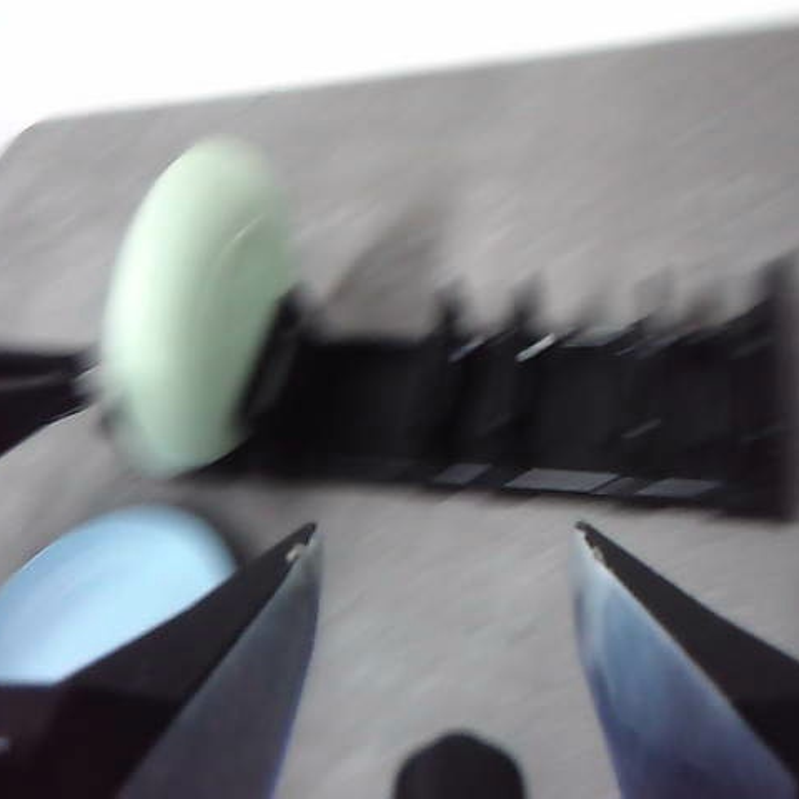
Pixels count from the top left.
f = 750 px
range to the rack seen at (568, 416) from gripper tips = 32.1cm
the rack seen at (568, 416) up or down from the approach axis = down
